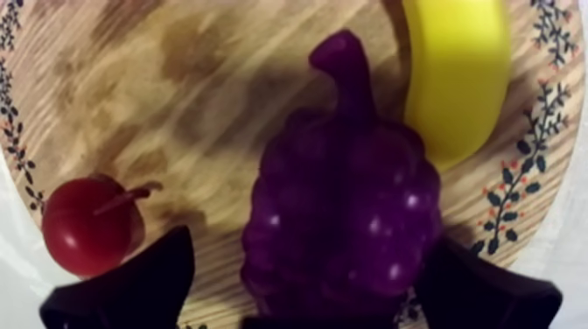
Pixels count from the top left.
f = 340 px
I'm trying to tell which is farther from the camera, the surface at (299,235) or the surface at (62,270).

the surface at (62,270)

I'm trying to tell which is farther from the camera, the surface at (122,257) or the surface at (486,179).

the surface at (122,257)

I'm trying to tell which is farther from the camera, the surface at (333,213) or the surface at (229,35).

the surface at (229,35)

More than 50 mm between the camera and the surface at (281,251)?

yes

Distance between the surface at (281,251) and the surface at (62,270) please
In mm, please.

approximately 209 mm

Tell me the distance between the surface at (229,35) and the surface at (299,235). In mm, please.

approximately 88 mm

